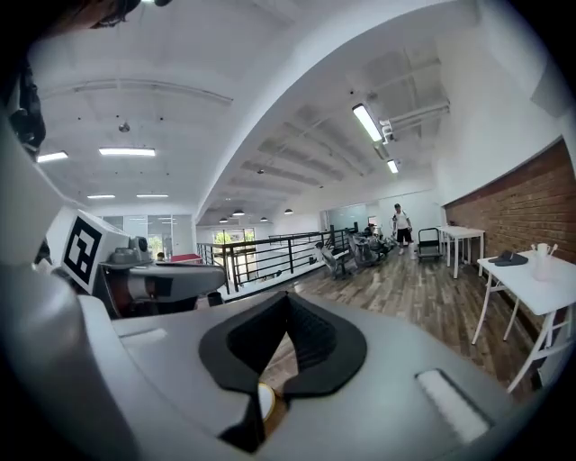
Give the 3D distance separating point <327, 148> and point <314, 158>. Use m. Leave out the unit. -> 0.95
how far past point <374, 279> is point <265, 159>, depth-wise
Use m. Leave out the unit. -> 1.85
Would you say point <163, 239> is behind point <327, 148>, depth-wise, from the camera's view? (yes/no) -> yes
What's the spatial distance between point <374, 279> and point <312, 159>, in m? Leave out the unit. -> 4.09
From where this photo was taken, how far away is point <178, 208>, in m? Leave out the unit. -> 4.90
Tell me how far into the scene point <314, 158> sits, measured from the camera. Use m. Leave out the unit. -> 4.34
